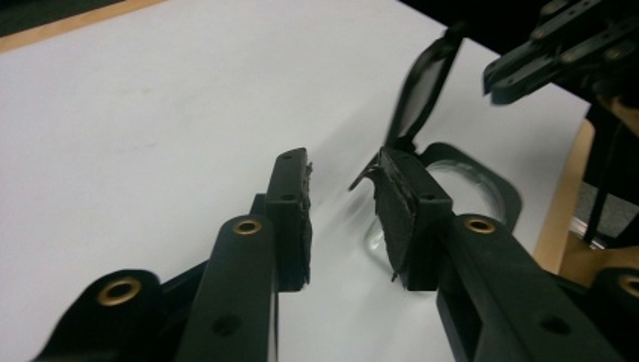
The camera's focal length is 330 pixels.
Measure the spot at pixel x=492, y=159 to the spot at pixel x=214, y=145, straight line. (in cm)
Answer: roughly 29.6 cm
Can you tell how far the spot at pixel x=178, y=130 is from the camera? (in cm)
Answer: roughly 29.8 cm
Where along the depth axis is the spot at pixel x=244, y=56, counting from the camera? (in cm)
Answer: roughly 38.1 cm
